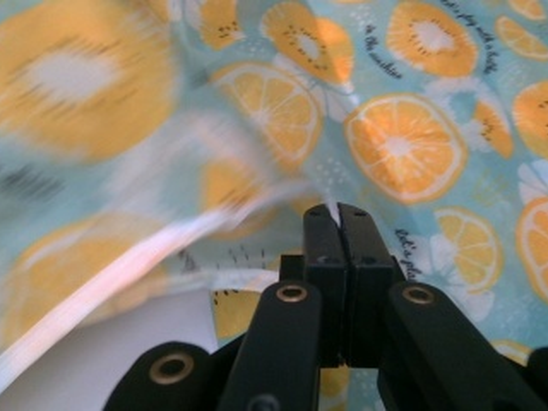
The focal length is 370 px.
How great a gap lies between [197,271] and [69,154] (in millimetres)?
67

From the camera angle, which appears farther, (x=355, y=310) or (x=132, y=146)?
(x=132, y=146)

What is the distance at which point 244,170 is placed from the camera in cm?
13.6

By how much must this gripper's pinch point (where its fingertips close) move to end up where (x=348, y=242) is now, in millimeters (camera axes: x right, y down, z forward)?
(2, 2, -28)

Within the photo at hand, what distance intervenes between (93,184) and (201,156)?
0.126 feet

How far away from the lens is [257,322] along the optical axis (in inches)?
2.44

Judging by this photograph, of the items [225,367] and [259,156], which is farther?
[259,156]

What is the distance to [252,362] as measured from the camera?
0.178 ft

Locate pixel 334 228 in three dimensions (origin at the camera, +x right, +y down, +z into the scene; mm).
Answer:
(15, 6, 91)

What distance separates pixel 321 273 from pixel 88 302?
0.227 feet

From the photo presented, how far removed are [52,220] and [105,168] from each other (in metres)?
0.025

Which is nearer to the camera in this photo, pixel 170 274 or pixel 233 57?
pixel 170 274

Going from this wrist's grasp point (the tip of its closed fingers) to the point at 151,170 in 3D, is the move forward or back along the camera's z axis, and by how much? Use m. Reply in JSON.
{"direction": "forward", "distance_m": 0.025}

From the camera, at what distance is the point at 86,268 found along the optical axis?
11.4cm

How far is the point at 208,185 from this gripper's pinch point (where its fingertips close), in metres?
0.046

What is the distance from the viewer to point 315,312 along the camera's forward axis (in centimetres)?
6.4

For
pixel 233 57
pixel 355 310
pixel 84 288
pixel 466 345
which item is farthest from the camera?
pixel 233 57

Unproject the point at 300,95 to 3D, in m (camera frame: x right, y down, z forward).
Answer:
(0.012, -0.049, 0.165)

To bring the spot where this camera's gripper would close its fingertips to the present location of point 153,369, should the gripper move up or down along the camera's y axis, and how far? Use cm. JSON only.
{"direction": "down", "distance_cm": 1.8}

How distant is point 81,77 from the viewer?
166mm

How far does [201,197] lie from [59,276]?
0.157 ft

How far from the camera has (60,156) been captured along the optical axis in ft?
0.461

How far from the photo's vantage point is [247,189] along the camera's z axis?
131 mm

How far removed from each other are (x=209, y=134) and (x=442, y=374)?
0.386 feet

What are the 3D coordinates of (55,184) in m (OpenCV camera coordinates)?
(-0.076, -0.007, 0.134)

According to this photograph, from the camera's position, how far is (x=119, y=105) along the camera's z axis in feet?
0.515

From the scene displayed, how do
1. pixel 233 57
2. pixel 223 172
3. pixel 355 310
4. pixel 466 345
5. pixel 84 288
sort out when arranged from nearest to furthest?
pixel 466 345, pixel 355 310, pixel 84 288, pixel 223 172, pixel 233 57
